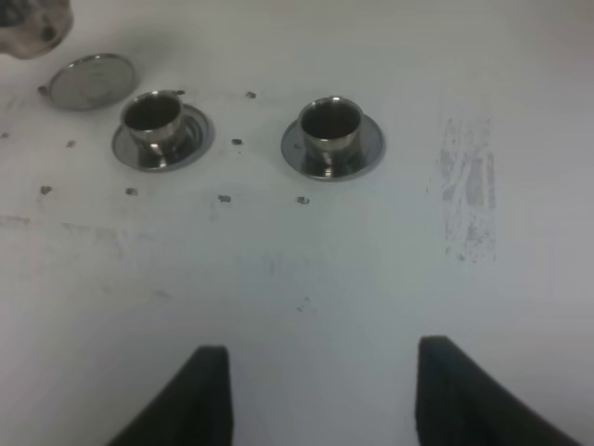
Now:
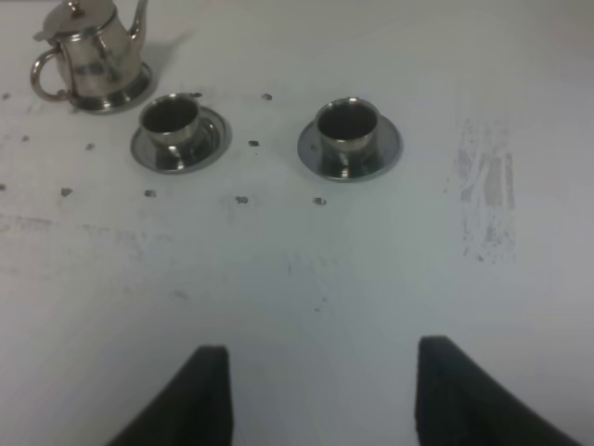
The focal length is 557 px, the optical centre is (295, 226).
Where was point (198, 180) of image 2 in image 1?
[180, 179]
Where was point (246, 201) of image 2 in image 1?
[229, 200]
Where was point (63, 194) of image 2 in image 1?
[43, 192]
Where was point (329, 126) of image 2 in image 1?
[313, 125]
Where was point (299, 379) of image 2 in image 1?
[280, 379]
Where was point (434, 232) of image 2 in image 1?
[416, 232]
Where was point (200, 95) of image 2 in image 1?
[183, 92]
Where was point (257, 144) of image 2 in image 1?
[240, 143]
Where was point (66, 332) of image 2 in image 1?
[45, 332]
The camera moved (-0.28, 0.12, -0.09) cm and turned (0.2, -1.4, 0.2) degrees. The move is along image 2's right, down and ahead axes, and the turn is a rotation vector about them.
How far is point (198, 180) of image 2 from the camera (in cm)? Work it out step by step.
Match in image 1: (180, 179)
Lens distortion: small
Corrected for the turn = (180, 179) rotated by (-0.2, 1.4, -0.2) degrees = (194, 182)
Shift in x = 194 − 198 = -4 px, too small to triangulate
Depth by eye ≈ 52.3 cm
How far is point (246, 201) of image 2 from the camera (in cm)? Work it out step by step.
Match in image 1: (229, 200)
Lens distortion: small
Corrected for the turn = (229, 200) rotated by (-0.2, 1.4, -0.2) degrees = (243, 202)
Shift in x = 243 − 246 = -3 px, too small to triangulate
Depth by eye ≈ 50.0 cm
